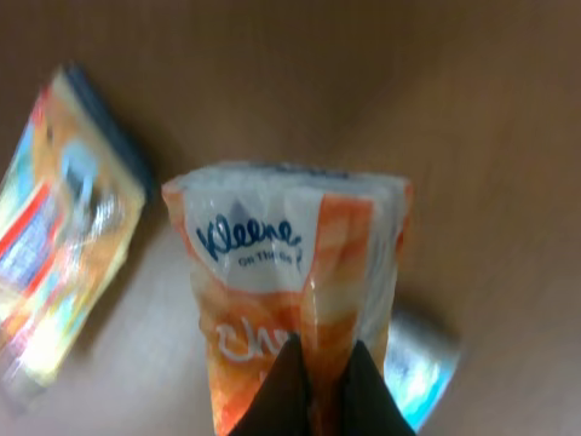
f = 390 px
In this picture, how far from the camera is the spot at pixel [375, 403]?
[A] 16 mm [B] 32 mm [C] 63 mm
[C] 63 mm

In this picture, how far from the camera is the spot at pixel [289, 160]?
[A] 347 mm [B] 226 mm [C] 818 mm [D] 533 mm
[B] 226 mm

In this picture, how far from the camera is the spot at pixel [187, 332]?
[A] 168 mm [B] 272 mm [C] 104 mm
[B] 272 mm

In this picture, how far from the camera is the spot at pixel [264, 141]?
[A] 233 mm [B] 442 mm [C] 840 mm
[A] 233 mm

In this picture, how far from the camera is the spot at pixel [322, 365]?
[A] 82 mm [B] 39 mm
[A] 82 mm

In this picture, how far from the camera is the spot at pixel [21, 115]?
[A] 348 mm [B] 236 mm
[A] 348 mm

